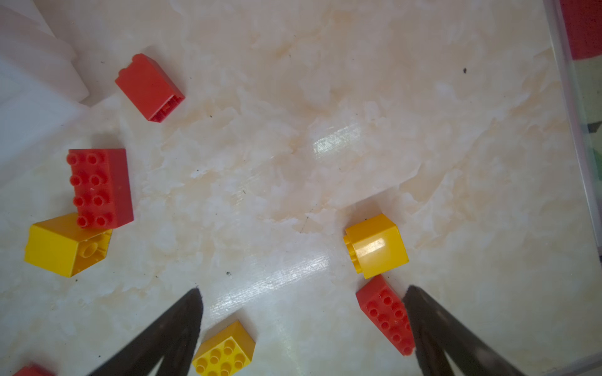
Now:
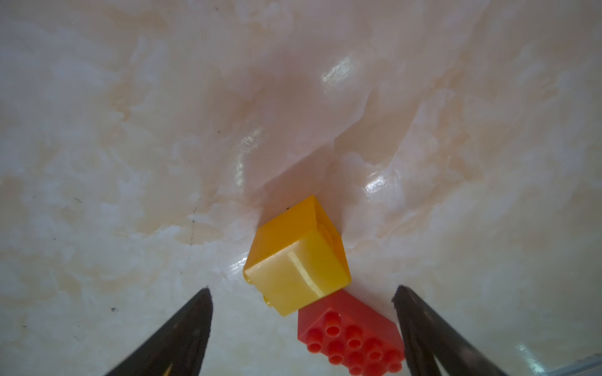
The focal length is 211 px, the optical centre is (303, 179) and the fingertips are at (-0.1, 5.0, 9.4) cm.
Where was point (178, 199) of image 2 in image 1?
[303, 202]
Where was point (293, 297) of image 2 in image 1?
[376, 265]
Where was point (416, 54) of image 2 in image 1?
[445, 150]
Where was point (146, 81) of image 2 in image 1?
[310, 137]
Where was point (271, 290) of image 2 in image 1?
[365, 258]
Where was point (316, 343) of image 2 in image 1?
[375, 309]
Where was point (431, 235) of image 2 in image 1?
[446, 252]
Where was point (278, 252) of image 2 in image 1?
[373, 236]
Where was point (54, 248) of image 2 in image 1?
[212, 220]
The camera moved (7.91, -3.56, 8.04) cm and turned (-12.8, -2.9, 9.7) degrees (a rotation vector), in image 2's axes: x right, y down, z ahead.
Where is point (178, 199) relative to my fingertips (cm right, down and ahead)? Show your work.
Match in image 1: (303, 202)
Lens distortion: small
Corrected for the turn = (303, 202) rotated by (12.8, 2.9, -9.7) degrees = (314, 154)
Disparity in x = 314 - 178 = 136 px
Pixels from centre = 314 - 303 = 11 px
Depth = (focal length * move right - pixels from centre * move ahead) / disparity = (211 * 7.91 - 11 * 8.04) / 136 = (1669.01 - 88.44) / 136 = 1580.57 / 136 = 11.6 cm
Right of the camera = (x - centre x) * depth / focal length = (178 - 303) * 11.6 / 211 = -6.9 cm
Down from the camera = (y - centre y) * depth / focal length = (199 - 179) * 11.6 / 211 = 1.1 cm
Offset = (right, down, depth) - fingertips = (-6.9, 1.1, 11.6) - (-0.1, 5.0, 9.4) = (-6.8, -3.9, 2.2) cm
If I closed now, would that point be between the fingertips? no
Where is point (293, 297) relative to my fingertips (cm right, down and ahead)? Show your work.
Match in image 1: (376, 265)
Lens distortion: small
Corrected for the turn = (376, 265) rotated by (12.8, 2.9, -9.7) degrees = (393, 202)
Disparity in x = 393 - 293 = 100 px
Pixels from centre = 393 - 303 = 90 px
Depth = (focal length * move right - pixels from centre * move ahead) / disparity = (211 * 7.91 - 90 * 8.04) / 100 = (1669.01 - 723.6) / 100 = 945.41 / 100 = 9.5 cm
Right of the camera ~ -0.5 cm
Down from the camera ~ 5.0 cm
Offset = (right, down, depth) - fingertips = (-0.5, 5.0, 9.5) - (-0.1, 5.0, 9.4) = (-0.4, 0.0, 0.1) cm
If I closed now, would that point be between the fingertips? yes
